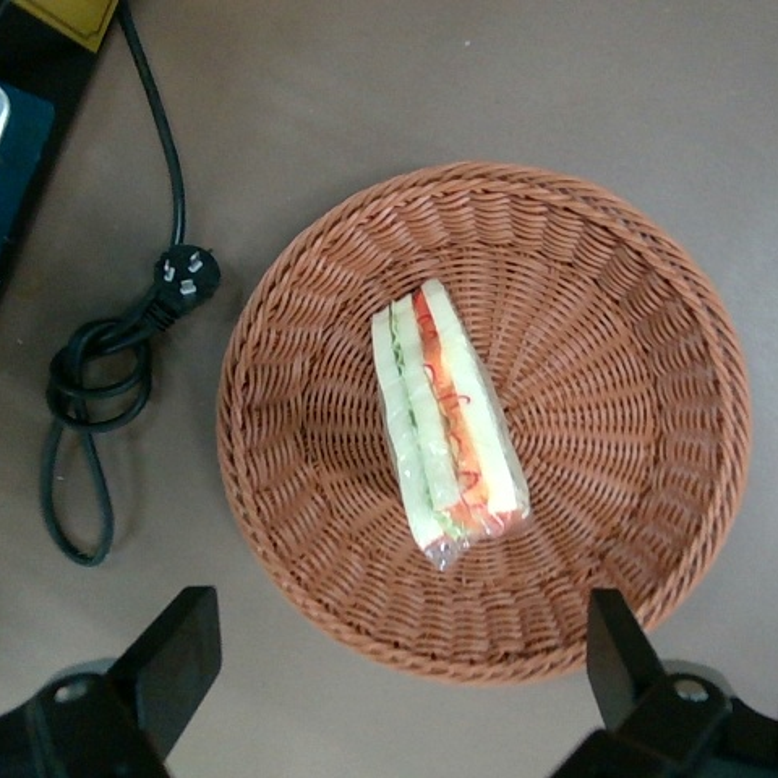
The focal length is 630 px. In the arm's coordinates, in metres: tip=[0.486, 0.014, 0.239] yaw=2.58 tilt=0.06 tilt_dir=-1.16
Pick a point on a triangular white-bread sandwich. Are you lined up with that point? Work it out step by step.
Triangular white-bread sandwich: pixel (459, 470)
Going straight down, the gripper lands at: (440, 482)
Gap right in the image ~ 0.008 m
Gap up in the image ~ 0.004 m
Image right, in the arm's axes = (cos(yaw), sin(yaw)) = (cos(2.58), sin(2.58)) = (-0.846, 0.533)
Image up, in the arm's axes = (-sin(yaw), cos(yaw)) = (-0.533, -0.846)
Move = gap right * image right + gap up * image up = 0.008 * (-0.846, 0.533) + 0.004 * (-0.533, -0.846) = (-0.009, 0.001) m
Goal = tip + move = (0.486, 0.014) + (-0.009, 0.001) = (0.477, 0.015) m
Length of the move = sqrt((-0.009)**2 + 0.001**2) = 0.009 m
Lined up (within 0.02 m)? 0.009 < 0.02, so yes
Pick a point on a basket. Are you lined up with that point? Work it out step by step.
Basket: pixel (607, 344)
Going straight down, the gripper lands at: (440, 482)
Gap right in the image ~ 0.092 m
Gap up in the image ~ 0.055 m
Image right, in the arm's axes = (cos(yaw), sin(yaw)) = (cos(2.58), sin(2.58)) = (-0.846, 0.533)
Image up, in the arm's axes = (-sin(yaw), cos(yaw)) = (-0.533, -0.846)
Move = gap right * image right + gap up * image up = 0.092 * (-0.846, 0.533) + 0.055 * (-0.533, -0.846) = (-0.107, 0.003) m
Goal = tip + move = (0.486, 0.014) + (-0.107, 0.003) = (0.379, 0.017) m
Length of the move = sqrt((-0.107)**2 + 0.003**2) = 0.107 m
Lined up (within 0.02 m)? 0.107 >= 0.02, so no
